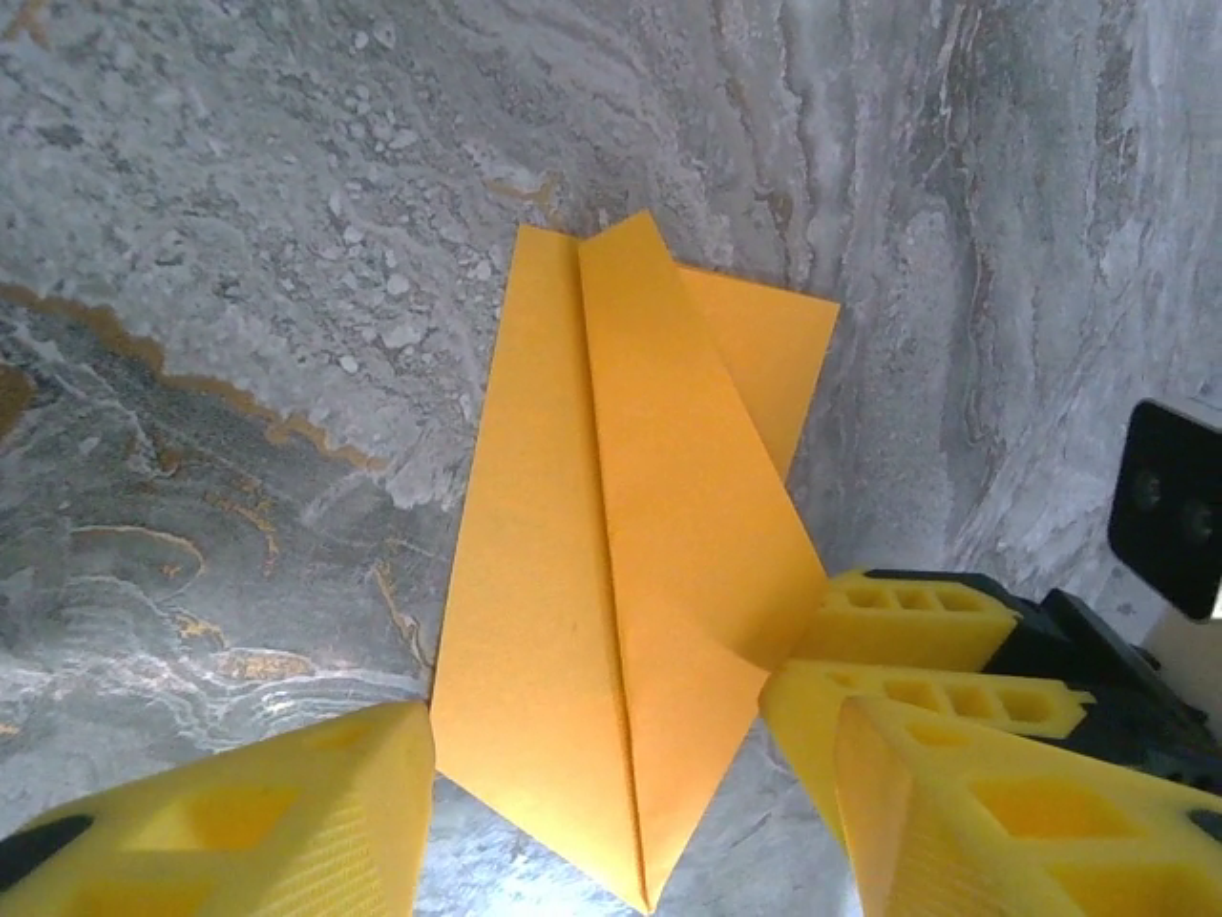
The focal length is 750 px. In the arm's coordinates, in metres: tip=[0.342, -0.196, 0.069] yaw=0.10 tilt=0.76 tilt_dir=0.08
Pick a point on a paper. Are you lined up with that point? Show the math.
Paper: pixel (638, 574)
Going straight down, the gripper lands at: (412, 564)
Error right in the picture ≈ 0.047 m
Error up in the picture ≈ -0.022 m
Picture right, in the arm's axes = (cos(yaw), sin(yaw)) = (cos(0.10), sin(0.10)) = (0.995, 0.100)
Picture up, in the arm's axes = (-sin(yaw), cos(yaw)) = (-0.100, 0.995)
Move = error right · picture right + error up · picture up = 0.047 · (0.995, 0.100) + (-0.022) · (-0.100, 0.995) = (0.049, -0.017) m
Goal = tip + move = (0.342, -0.196) + (0.049, -0.017) = (0.391, -0.213) m
Distance to move = √(0.049² + (-0.017)²) = 0.052 m
Lined up (within 0.02 m)? 0.052 ≥ 0.02, so no
